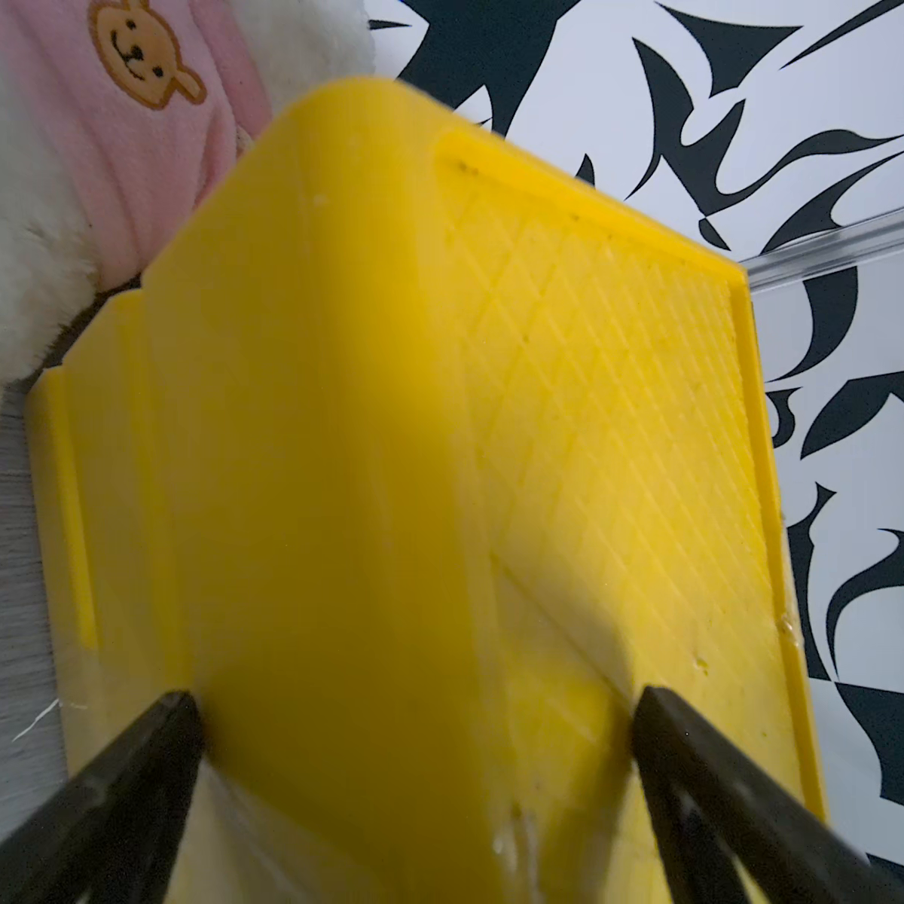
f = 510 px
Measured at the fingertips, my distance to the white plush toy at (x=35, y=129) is 19.5 cm.
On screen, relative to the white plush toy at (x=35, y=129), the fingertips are lower.
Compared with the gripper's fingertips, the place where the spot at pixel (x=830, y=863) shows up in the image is lower.
